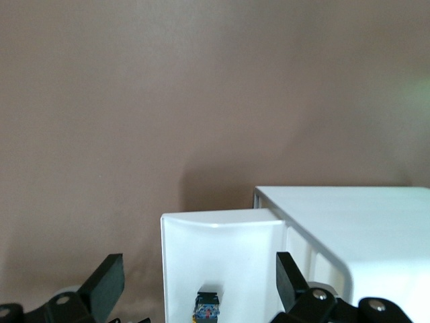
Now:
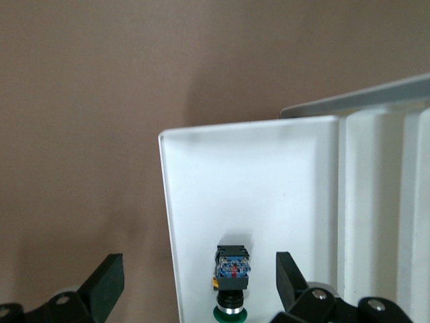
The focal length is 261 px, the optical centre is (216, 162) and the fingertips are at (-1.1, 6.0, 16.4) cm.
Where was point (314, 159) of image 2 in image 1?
[271, 241]
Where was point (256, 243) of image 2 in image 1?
[226, 291]
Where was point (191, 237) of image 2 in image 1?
[179, 285]
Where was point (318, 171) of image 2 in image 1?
[274, 247]
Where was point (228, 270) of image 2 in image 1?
[204, 313]
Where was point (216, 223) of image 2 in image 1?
[198, 276]
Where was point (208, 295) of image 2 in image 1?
out of view
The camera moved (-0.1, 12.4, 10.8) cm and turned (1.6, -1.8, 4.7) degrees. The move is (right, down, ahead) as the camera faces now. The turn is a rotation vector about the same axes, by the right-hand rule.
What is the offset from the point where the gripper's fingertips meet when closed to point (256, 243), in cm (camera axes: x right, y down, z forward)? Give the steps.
In image 1: (226, 291)
Lens distortion: small
With the camera's turn undone = (226, 291) rotated by (-1.6, 1.8, -4.7) degrees = (245, 299)
Disparity in y = 299 - 243 = 56 px
Pixels from centre = 299 - 162 = 137 px
Depth = (focal length · move down - pixels from centre · move ahead) / disparity = (261 · 12.4 - 137 · 10.8) / 56 = (3236.4 - 1479.6) / 56 = 1756.8 / 56 = 31.4 cm
Right of the camera = (x - centre x) · depth / focal length = (256 - 216) · 31.4 / 261 = 4.8 cm
Down from the camera = (y - centre y) · depth / focal length = (243 - 162) · 31.4 / 261 = 9.7 cm
Offset = (right, down, depth) - fingertips = (4.8, 9.7, 31.4) - (-1.1, 6.0, 16.4) = (5.9, 3.7, 15.0) cm
Is that point where the fingertips would close? no
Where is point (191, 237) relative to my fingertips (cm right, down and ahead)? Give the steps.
In image 1: (179, 285)
Lens distortion: small
With the camera's turn undone = (179, 285) rotated by (-1.6, 1.8, -4.7) degrees = (197, 296)
Disparity in y = 296 - 237 = 59 px
Pixels from centre = 296 - 162 = 134 px
Depth = (focal length · move down - pixels from centre · move ahead) / disparity = (261 · 12.4 - 134 · 10.8) / 59 = (3236.4 - 1447.2) / 59 = 1789.2 / 59 = 30.3 cm
Right of the camera = (x - centre x) · depth / focal length = (191 - 216) · 30.3 / 261 = -2.9 cm
Down from the camera = (y - centre y) · depth / focal length = (237 - 162) · 30.3 / 261 = 8.7 cm
Offset = (right, down, depth) - fingertips = (-2.9, 8.7, 30.3) - (-1.1, 6.0, 16.4) = (-1.8, 2.7, 13.9) cm
Is that point where the fingertips would close? no
